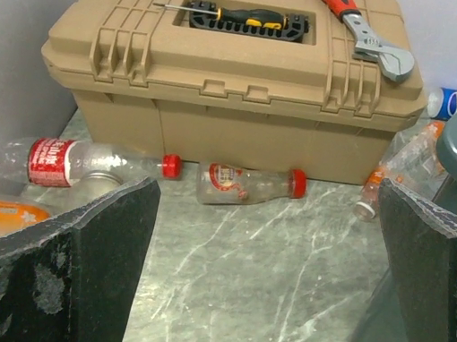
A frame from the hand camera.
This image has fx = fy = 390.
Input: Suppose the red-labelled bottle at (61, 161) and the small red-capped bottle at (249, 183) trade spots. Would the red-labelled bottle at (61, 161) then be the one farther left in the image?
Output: No.
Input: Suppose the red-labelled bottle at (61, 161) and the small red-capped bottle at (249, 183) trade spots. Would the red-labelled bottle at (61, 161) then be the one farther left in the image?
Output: No.
